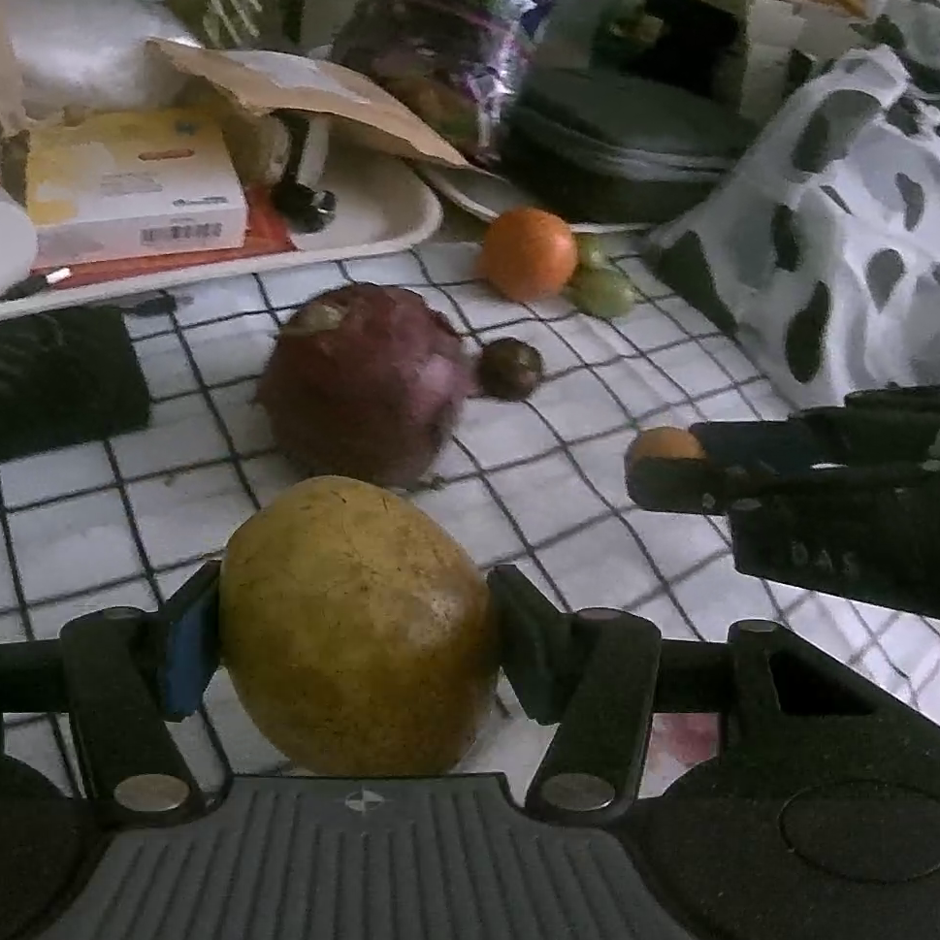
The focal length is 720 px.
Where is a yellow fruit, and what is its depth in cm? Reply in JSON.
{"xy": [359, 623], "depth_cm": 11.2}
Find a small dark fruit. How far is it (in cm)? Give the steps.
Pixel: (510, 373)
Opposite edges: (510, 338), (510, 400)
Span in the image = 400 - 338 = 62 px
Real span ≈ 2.9 cm
Distance from the camera = focal length · real span / span in the image = 720 · 2.9 / 62 = 33.7 cm
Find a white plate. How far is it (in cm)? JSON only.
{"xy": [386, 211], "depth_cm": 41.4}
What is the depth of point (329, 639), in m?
0.112
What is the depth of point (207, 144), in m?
0.370
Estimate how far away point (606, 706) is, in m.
0.076
